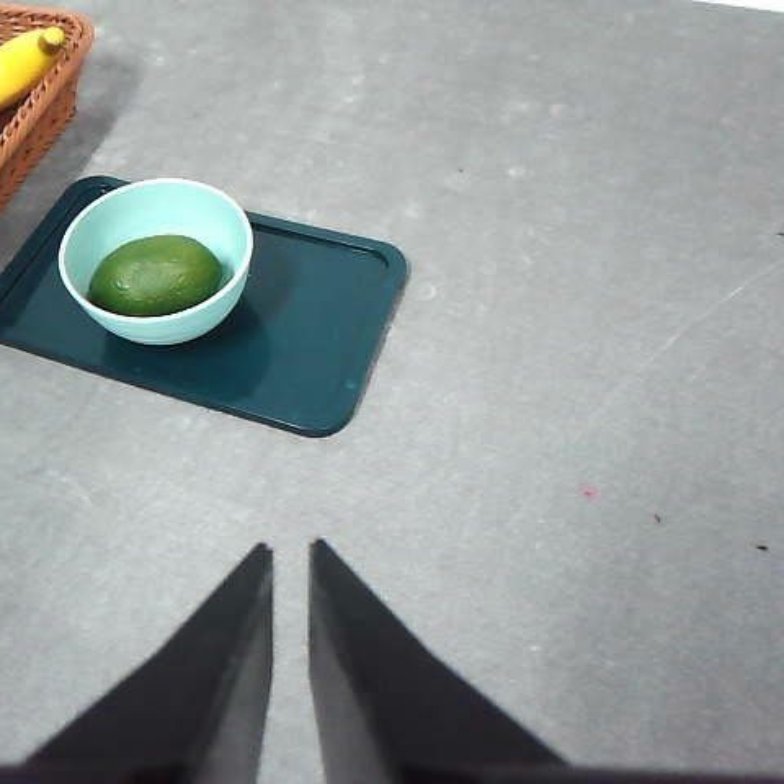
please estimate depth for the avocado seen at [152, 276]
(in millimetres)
around 446 mm

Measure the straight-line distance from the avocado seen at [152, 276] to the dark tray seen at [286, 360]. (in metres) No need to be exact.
around 0.10 m

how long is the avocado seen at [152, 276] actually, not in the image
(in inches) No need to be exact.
around 3 in

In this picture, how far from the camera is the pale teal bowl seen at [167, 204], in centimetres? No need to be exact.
around 48 cm

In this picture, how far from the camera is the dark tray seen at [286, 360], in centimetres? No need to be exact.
around 47 cm

